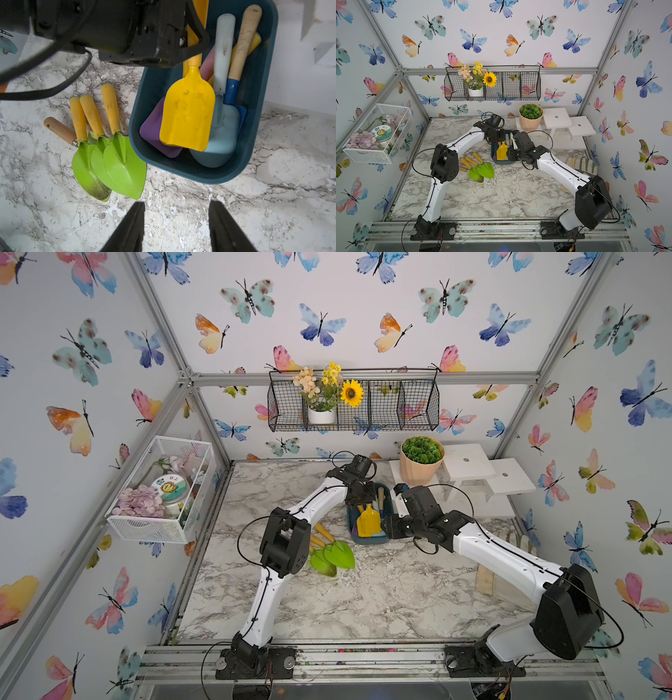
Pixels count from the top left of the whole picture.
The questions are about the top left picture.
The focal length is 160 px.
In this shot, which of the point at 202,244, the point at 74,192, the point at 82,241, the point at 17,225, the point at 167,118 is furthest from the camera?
the point at 17,225

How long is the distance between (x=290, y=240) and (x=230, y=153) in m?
0.121

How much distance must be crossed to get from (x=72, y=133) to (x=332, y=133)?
426 millimetres

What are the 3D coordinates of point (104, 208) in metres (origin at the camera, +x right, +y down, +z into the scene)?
(-0.115, 0.142, 0.292)

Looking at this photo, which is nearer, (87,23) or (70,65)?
(87,23)

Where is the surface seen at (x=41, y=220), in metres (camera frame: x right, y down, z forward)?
(-0.263, 0.184, 0.336)

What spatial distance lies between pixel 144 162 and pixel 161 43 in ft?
0.688

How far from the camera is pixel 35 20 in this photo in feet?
0.259

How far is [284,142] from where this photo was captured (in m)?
0.214

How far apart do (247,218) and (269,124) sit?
127mm

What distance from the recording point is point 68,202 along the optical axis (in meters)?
0.322

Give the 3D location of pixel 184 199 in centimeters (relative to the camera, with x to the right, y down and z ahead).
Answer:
(2.6, 10.6, 24.7)

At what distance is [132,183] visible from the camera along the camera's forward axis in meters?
0.267

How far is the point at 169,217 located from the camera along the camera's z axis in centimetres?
24.9

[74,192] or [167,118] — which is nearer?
[167,118]

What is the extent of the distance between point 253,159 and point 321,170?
79 millimetres

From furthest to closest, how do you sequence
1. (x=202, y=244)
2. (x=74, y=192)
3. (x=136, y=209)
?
(x=74, y=192)
(x=202, y=244)
(x=136, y=209)

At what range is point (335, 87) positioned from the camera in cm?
19.3

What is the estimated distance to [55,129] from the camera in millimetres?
322

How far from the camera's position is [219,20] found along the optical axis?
21.4cm

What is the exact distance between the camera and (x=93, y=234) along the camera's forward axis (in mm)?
291

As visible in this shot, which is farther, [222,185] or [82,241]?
[82,241]

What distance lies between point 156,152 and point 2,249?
0.423 m
